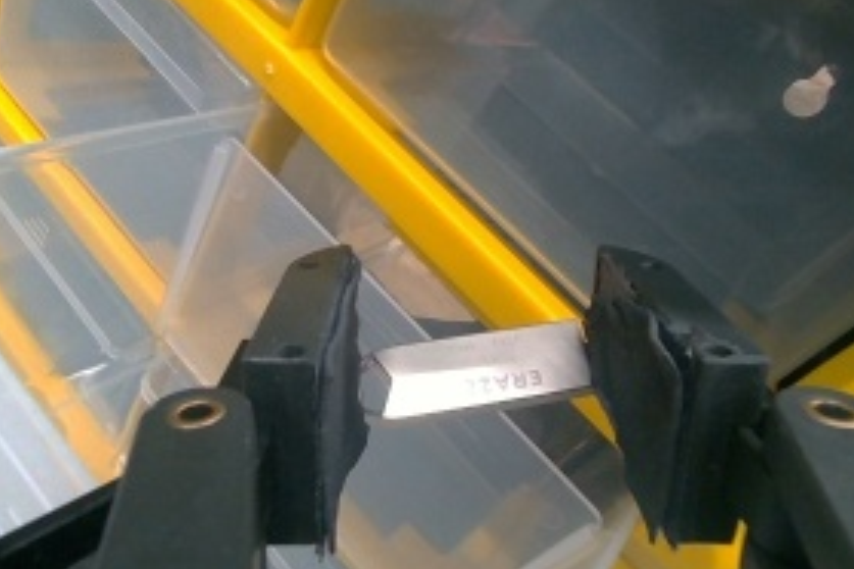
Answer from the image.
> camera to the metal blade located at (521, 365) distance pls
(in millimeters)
Around 91 mm.
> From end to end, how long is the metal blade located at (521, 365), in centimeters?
Approximately 3.0 cm.
